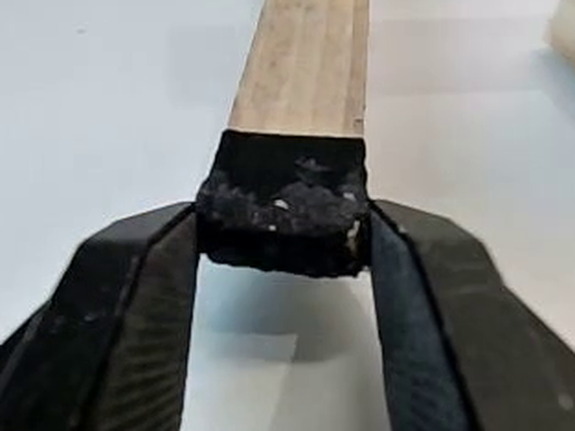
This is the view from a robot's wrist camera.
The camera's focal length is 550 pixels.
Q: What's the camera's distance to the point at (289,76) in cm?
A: 12.0
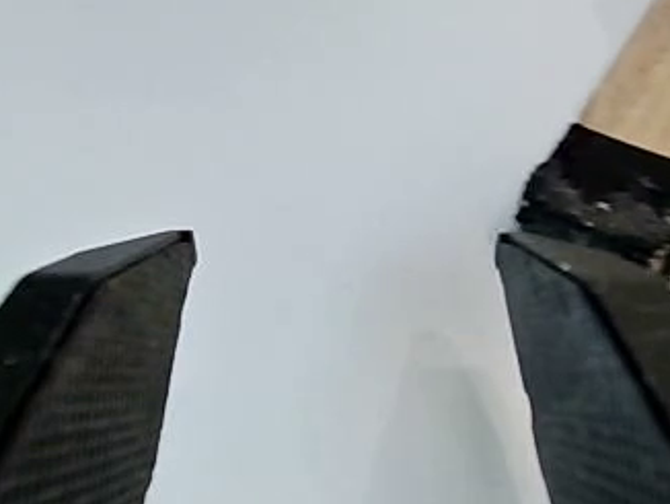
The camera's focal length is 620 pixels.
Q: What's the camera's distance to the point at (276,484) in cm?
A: 10.1
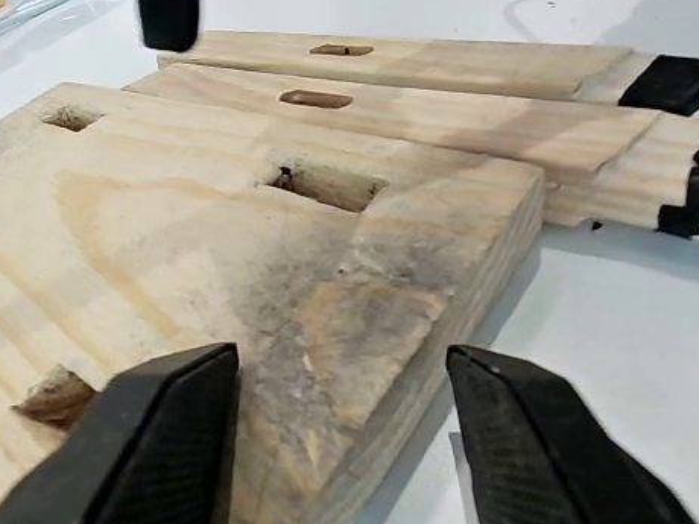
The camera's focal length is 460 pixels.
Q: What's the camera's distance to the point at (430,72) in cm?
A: 17.7
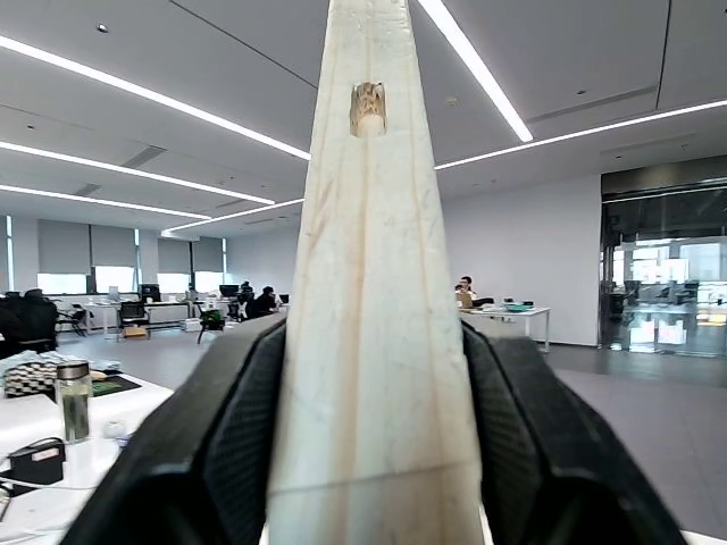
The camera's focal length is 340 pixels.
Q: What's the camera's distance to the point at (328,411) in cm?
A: 6.9
